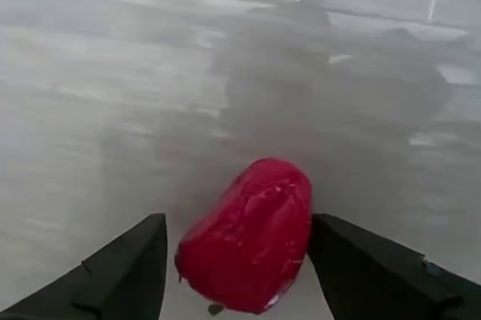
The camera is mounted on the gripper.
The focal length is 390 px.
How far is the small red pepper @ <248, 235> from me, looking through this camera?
8.7 cm.
